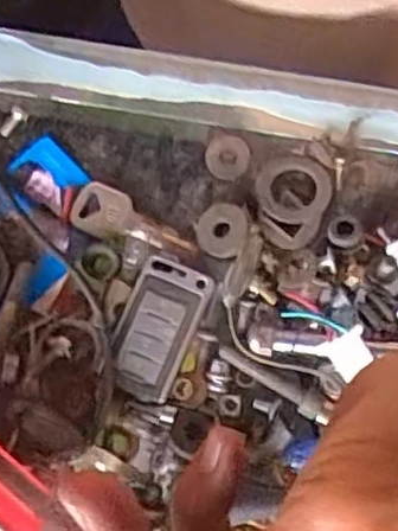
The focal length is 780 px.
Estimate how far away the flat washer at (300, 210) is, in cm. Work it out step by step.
Opposite edges: (254, 189), (332, 189)
Physical span ~ 3.5 cm
Apparent span = 332 - 254 = 78 px
Depth = focal length * physical span / apparent span = 780 * 3.5 / 78 = 35.0 cm
